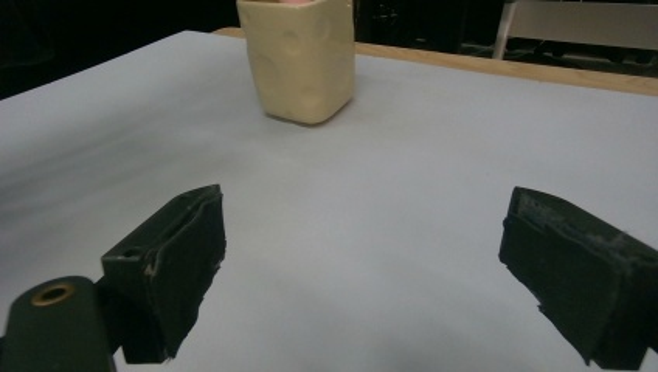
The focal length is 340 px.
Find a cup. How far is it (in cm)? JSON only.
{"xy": [298, 31], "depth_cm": 26.5}
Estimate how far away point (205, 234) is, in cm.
8.2
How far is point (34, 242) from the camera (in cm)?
24.2
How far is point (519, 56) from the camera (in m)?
1.75
